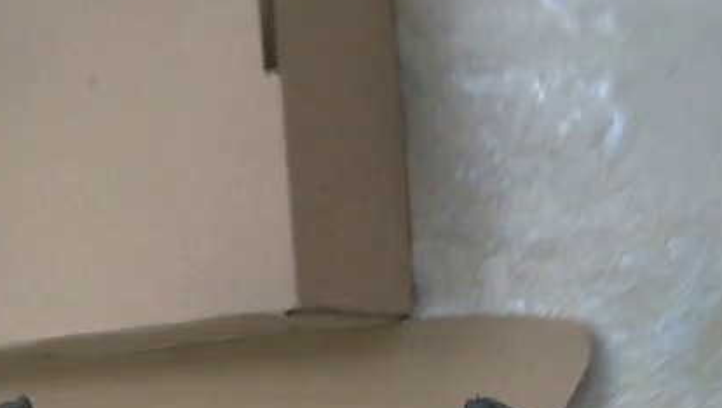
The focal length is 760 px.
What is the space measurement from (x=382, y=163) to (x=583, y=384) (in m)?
0.083

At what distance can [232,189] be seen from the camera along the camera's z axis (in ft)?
0.639

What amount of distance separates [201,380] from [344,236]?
0.301 feet

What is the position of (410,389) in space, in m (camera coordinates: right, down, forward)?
(0.014, 0.053, 0.218)

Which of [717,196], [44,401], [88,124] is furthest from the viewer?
[44,401]

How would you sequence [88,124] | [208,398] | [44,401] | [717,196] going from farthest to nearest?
[44,401], [208,398], [88,124], [717,196]

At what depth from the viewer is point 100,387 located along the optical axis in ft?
0.918

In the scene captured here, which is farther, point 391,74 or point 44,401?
point 44,401

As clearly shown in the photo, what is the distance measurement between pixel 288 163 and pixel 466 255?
6.9 cm

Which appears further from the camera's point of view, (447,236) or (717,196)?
(447,236)

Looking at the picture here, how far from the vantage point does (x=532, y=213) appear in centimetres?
22.2

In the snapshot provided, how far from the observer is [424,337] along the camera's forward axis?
227mm

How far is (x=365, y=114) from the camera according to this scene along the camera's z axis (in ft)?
0.733

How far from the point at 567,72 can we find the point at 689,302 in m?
0.070

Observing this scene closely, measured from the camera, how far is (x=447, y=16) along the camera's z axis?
0.803ft

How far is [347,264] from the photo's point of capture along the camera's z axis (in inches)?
7.95

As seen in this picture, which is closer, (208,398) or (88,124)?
(88,124)

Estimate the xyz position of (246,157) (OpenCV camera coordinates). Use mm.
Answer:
(-30, -12, 193)

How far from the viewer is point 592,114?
0.717 feet

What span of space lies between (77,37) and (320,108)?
8.9cm

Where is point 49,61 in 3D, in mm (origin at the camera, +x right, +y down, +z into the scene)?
(-102, -47, 240)

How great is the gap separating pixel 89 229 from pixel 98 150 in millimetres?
24

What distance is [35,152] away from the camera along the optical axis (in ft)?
0.782
